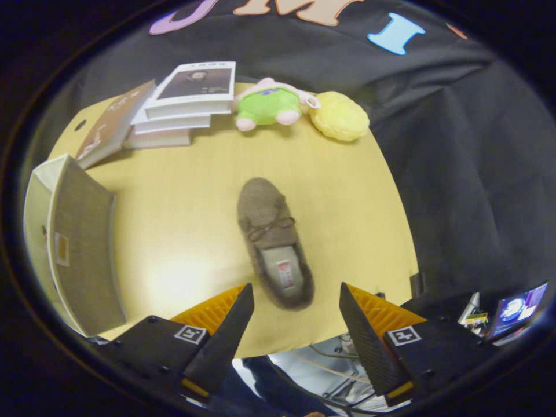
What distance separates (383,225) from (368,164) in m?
0.20

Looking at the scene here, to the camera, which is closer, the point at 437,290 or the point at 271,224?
the point at 271,224

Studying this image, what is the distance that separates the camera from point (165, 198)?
0.31 metres

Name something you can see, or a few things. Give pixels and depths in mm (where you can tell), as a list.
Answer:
- yellow plush cushion (340,116): 406 mm
- yellow wooden table (172,231): 289 mm
- brown fuzzy shoe (274,240): 245 mm
- small screen (518,307)

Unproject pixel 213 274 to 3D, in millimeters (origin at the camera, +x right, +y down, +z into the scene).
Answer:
(-107, 118, 277)

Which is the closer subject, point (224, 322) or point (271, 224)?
point (224, 322)

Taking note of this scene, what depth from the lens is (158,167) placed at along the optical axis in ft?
1.07

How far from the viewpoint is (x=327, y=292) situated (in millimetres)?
305

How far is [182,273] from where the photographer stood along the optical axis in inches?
10.40

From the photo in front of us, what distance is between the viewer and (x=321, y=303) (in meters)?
0.29

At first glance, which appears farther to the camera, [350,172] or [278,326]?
[350,172]

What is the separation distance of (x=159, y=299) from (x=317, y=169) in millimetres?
436

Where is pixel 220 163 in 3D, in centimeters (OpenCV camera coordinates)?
(-11.9, -10.4, 36.6)

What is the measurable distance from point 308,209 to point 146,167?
35.8 cm

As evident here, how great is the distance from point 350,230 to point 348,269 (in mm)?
95

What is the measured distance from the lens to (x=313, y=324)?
0.896 feet

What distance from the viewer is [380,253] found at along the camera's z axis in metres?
0.37

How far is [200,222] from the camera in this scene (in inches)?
12.15
